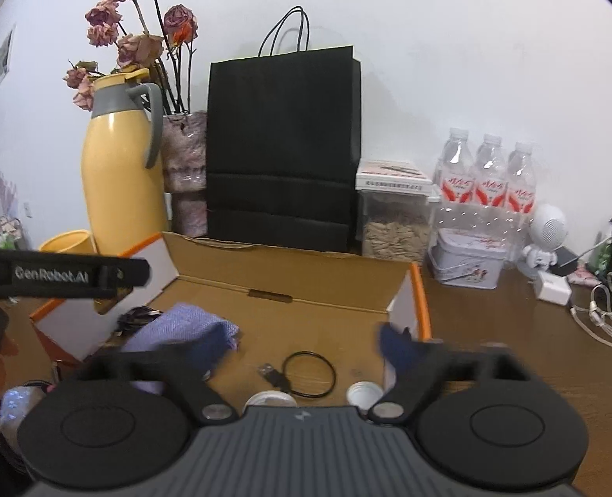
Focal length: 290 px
Of the bottle labels located at <489, 191> and pixel <201, 194>, the one with the larger depth is pixel <201, 194>.
From the viewpoint of this photo, pixel <445, 125> is 42.8 cm away.
Measured from the camera, pixel <459, 127> is 42.1 cm away.
The image puts pixel <157, 367> at a depth of 7.1 cm.
The distance from the camera to pixel <318, 234> comes out to 44.7 cm.
